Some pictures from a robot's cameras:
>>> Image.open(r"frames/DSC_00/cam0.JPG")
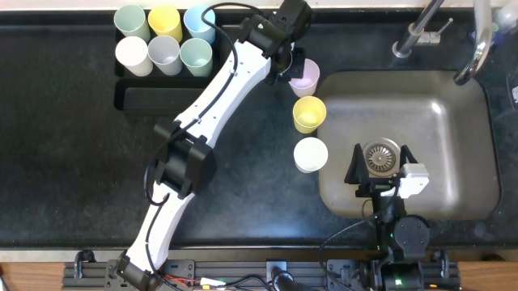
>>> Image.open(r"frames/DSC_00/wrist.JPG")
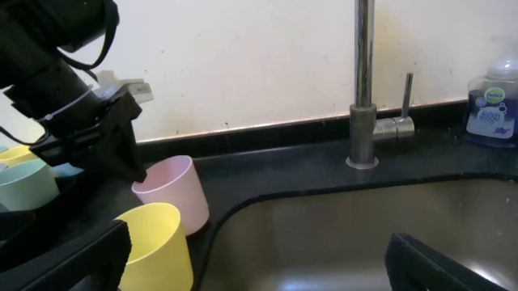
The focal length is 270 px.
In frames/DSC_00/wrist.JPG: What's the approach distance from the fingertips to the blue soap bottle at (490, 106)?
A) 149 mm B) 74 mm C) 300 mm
C
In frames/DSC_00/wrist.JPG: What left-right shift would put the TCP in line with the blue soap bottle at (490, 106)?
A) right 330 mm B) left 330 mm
A
